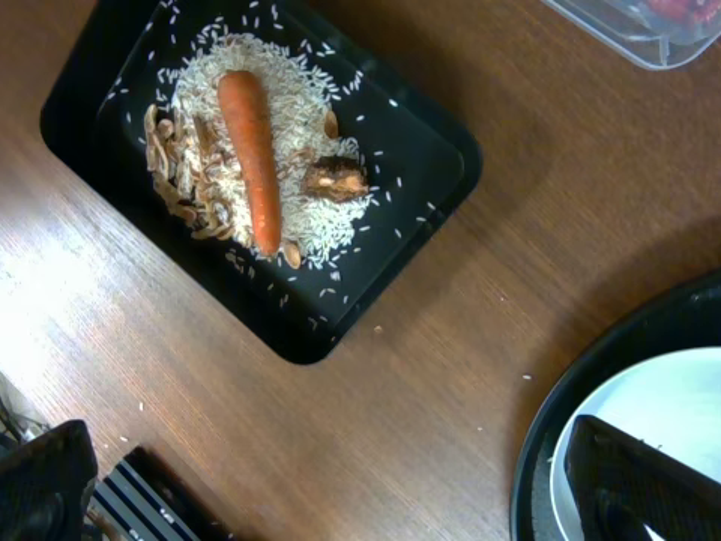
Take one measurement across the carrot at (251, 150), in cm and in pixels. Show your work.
True span ≈ 12.2 cm
Opposite edges: (237, 71), (270, 253)
Apparent span = √((270 - 237)² + (253 - 71)²) = 185 px
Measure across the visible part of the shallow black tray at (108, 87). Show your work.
True span ≈ 19.5 cm
Opposite edges: (156, 244), (341, 34)
Apparent span = √((341 - 156)² + (244 - 34)²) = 280 px
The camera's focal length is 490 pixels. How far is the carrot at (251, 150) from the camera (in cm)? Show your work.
Depth = focal length · true span / apparent span = 490 · 12.2 / 185 = 32.3 cm
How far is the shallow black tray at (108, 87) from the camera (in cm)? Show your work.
Depth = focal length · true span / apparent span = 490 · 19.5 / 280 = 34.1 cm
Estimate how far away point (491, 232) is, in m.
0.324
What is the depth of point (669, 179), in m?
0.294
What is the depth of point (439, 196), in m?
0.327
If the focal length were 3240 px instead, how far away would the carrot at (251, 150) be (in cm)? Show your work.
Depth = focal length · true span / apparent span = 3240 · 12.2 / 185 = 213.7 cm
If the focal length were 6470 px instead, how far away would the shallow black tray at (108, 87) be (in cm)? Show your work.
Depth = focal length · true span / apparent span = 6470 · 19.5 / 280 = 450.6 cm
